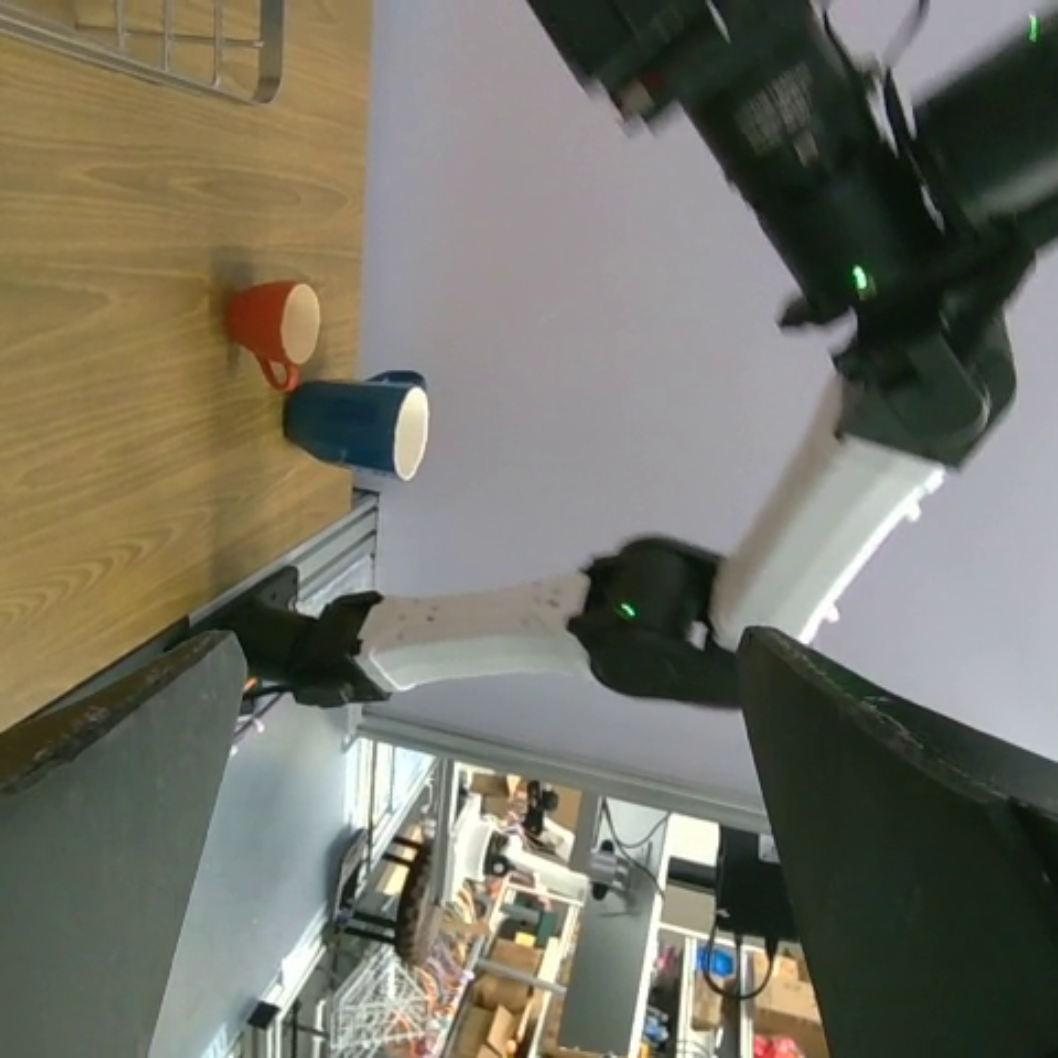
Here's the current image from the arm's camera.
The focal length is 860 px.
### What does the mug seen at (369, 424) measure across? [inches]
Close to 3.0 inches.

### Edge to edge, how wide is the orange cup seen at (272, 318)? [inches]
Probably around 2.6 inches.

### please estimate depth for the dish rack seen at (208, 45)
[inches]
Roughly 23.0 inches from the viewpoint.

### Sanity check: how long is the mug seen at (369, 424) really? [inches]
Looks like 5.1 inches.

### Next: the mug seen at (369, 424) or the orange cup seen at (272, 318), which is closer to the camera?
the orange cup

